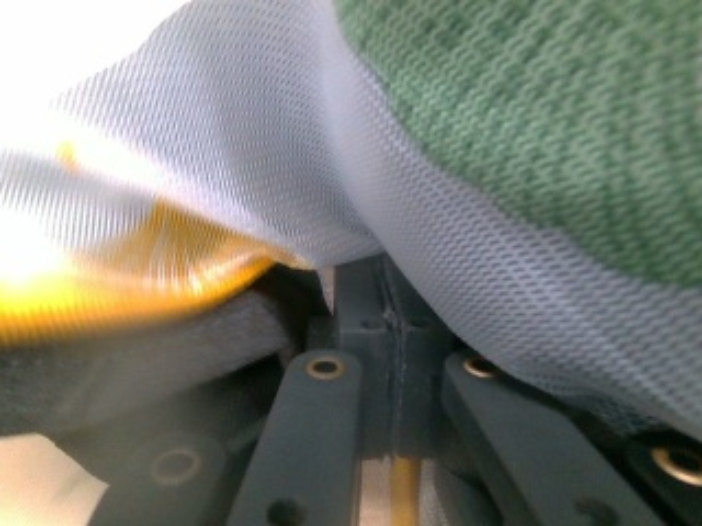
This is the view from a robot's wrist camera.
Give the depth of point <659, 301> relative to the camera. In millimeters, please. 66 mm.
What's the distance to point <5, 378> from the camera position, in millimeters? 77 mm.
Compute the depth of point <567, 474> in camera coordinates. In millimeters, please. 51 mm.
